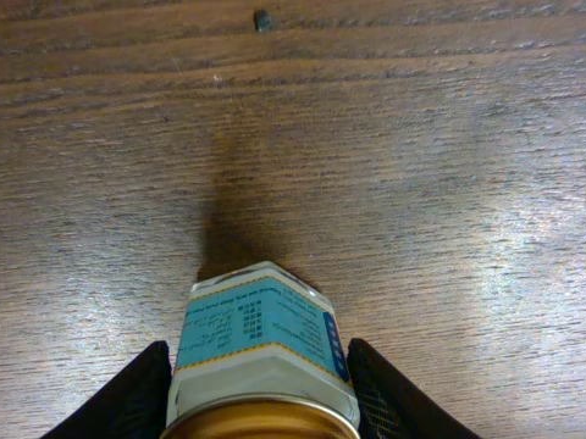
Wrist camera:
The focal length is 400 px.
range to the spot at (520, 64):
9.1cm.
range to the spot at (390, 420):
6.6cm.
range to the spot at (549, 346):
13.3cm.
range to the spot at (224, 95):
8.8cm.
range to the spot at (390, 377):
7.4cm.
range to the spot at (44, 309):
11.1cm.
